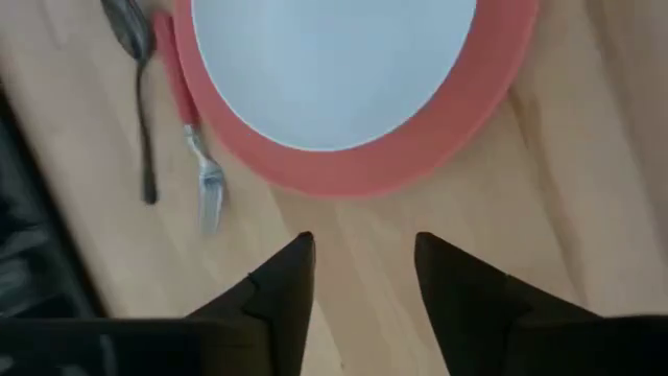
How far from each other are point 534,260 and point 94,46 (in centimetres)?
47.6

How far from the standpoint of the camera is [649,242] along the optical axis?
212 millimetres

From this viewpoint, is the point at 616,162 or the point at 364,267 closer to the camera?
the point at 616,162

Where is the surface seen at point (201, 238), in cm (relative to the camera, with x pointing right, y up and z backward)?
(-14.2, -5.0, -35.5)

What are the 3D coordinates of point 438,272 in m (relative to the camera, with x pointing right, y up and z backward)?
(0.026, -0.021, -0.086)

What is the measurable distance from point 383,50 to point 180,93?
198 mm

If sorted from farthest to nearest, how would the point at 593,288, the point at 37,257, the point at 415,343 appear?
1. the point at 37,257
2. the point at 415,343
3. the point at 593,288

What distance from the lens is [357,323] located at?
11.87 inches

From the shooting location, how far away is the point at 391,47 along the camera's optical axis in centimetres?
23.8

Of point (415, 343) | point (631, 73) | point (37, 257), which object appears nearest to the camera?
point (631, 73)

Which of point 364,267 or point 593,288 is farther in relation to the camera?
point 364,267

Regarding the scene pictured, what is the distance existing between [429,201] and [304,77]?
136 mm

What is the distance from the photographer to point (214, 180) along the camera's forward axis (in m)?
0.333

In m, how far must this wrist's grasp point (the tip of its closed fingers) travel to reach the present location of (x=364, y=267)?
0.187

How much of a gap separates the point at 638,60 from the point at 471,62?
0.094 metres

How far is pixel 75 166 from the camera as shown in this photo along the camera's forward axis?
0.413m

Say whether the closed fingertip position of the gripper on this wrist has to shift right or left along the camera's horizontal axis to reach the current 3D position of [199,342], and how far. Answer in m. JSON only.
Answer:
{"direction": "left", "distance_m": 0.024}

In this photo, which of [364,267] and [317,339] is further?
[317,339]

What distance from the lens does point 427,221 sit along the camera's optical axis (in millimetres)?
263

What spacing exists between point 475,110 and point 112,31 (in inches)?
14.67

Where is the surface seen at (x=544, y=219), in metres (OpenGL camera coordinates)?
(0.144, -0.020, -0.233)

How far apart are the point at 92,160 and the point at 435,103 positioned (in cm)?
39.7

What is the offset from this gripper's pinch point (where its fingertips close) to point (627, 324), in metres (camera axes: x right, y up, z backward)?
(0.023, 0.004, 0.072)

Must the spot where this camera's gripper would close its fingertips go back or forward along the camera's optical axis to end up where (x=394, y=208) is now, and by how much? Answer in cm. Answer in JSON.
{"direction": "forward", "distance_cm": 16.1}

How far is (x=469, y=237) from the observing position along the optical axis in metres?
0.254

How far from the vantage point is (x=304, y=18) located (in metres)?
0.260

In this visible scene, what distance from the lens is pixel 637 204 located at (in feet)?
0.695
